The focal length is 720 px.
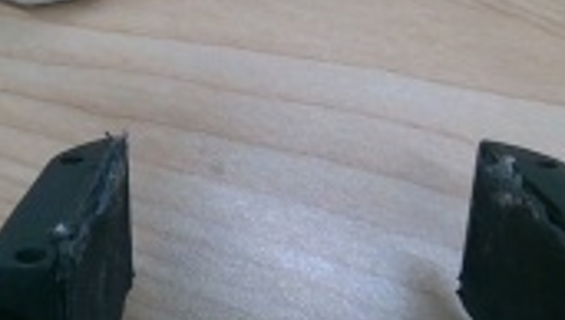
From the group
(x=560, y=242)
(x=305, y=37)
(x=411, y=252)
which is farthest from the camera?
(x=305, y=37)

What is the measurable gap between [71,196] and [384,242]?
2.21 inches

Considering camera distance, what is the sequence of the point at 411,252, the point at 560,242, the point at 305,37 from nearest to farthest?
the point at 560,242
the point at 411,252
the point at 305,37

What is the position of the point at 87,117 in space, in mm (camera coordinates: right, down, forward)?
(-35, -8, 127)

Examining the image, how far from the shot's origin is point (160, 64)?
0.440 ft

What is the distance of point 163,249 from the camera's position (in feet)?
0.378

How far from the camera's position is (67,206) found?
0.078 m

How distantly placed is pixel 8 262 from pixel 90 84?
69 millimetres

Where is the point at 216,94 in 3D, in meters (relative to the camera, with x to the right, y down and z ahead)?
(-0.012, -0.012, 0.131)

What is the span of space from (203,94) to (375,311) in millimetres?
50

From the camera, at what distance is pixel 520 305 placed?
3.38 inches

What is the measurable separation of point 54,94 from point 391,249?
6.6 centimetres

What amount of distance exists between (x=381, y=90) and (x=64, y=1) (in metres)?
0.065

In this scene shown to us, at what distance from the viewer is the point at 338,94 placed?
0.133m

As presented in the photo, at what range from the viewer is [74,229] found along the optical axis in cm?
7.4

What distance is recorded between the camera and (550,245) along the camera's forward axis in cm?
8.0

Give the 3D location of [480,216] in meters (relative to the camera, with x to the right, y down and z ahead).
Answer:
(0.026, 0.007, 0.095)

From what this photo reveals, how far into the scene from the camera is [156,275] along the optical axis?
0.370 feet

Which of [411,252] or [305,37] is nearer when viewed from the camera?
[411,252]

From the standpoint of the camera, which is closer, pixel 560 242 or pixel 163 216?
pixel 560 242

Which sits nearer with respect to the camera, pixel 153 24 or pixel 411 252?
pixel 411 252

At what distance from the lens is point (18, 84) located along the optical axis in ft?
0.427

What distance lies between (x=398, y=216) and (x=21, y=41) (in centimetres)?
7.8
